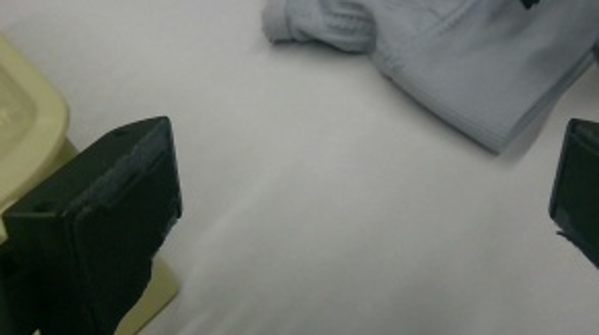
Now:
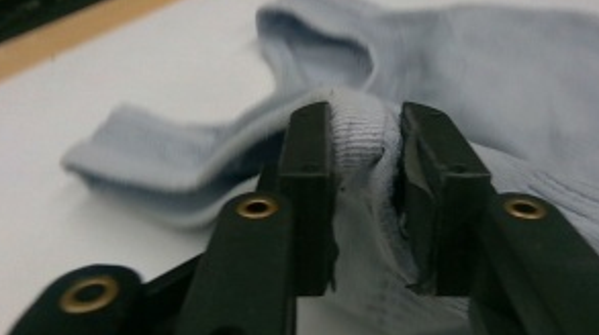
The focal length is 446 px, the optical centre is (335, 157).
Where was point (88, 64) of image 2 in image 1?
out of view
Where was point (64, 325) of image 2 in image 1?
on the gripper
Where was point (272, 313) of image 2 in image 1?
on the gripper
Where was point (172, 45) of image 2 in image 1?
out of view
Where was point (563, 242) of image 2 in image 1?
on the gripper
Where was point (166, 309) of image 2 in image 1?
on the gripper
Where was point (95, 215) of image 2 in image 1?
out of view
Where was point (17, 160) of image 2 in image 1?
out of view
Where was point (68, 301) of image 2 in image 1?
on the gripper
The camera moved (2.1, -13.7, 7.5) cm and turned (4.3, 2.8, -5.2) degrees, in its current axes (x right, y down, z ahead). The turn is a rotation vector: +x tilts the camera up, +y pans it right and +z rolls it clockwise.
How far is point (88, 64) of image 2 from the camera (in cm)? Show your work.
Same point in image 1: out of view, so can't triangulate
Depth ≈ 32.0 cm
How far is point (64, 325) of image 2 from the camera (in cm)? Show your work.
Same point in image 1: it moves with the camera, so can't triangulate
Depth ≈ 5.7 cm
